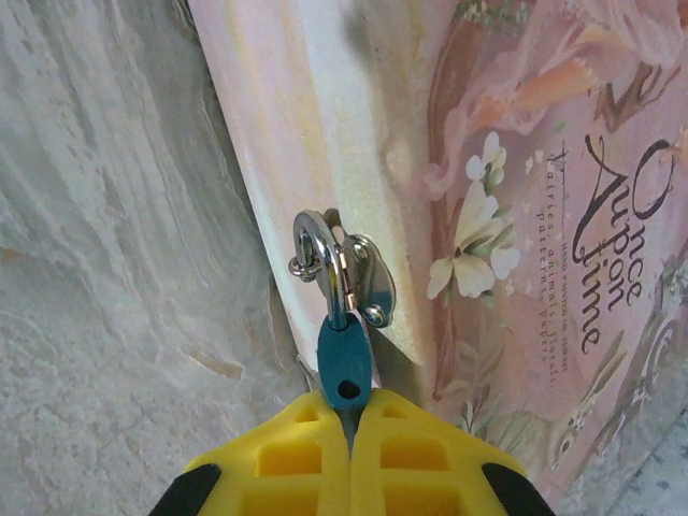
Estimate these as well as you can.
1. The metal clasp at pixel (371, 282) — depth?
9 cm
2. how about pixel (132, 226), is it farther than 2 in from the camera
yep
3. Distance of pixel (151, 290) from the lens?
14 cm
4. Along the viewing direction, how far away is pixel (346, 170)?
8 cm
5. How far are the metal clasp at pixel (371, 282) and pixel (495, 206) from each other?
3 cm
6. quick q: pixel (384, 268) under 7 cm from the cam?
nope
